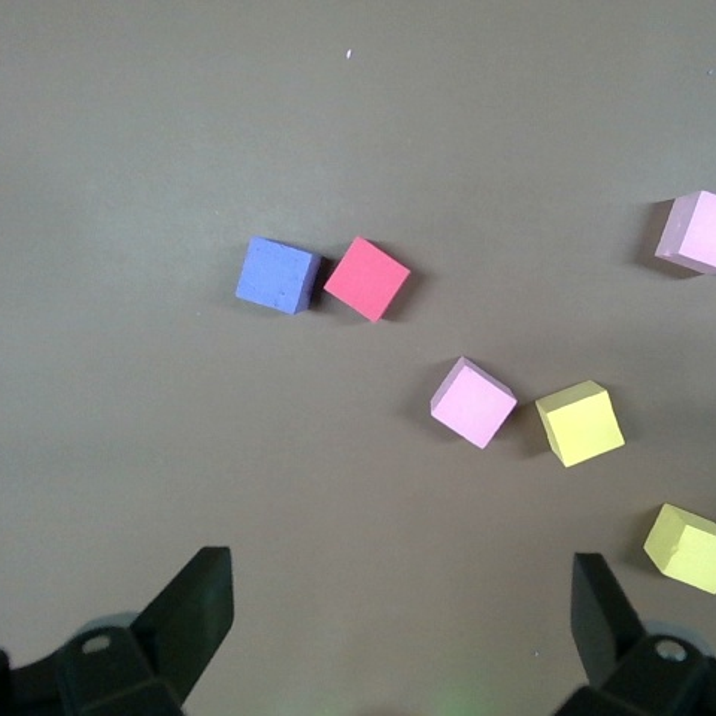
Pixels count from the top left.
- Determine whether the gripper is lined up with the pink block at (472, 402) to a tolerance of 0.02 m.
- nope
- What's the approach distance from the fingertips to the pink block at (472, 402)? Roughly is fine. Tell me briefly.
- Estimated 0.40 m.
